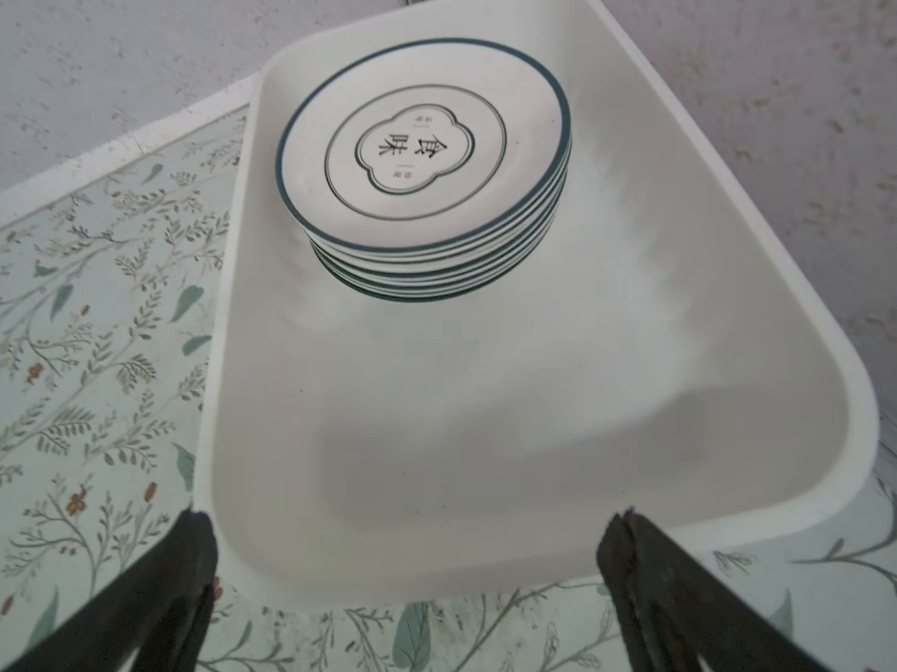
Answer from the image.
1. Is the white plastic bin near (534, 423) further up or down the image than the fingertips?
up
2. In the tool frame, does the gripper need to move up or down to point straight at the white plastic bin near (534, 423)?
down
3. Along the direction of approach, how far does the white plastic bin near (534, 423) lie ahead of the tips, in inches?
4.3in
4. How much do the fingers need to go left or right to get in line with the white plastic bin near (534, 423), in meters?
right by 0.062m
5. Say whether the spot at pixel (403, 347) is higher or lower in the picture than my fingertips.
higher
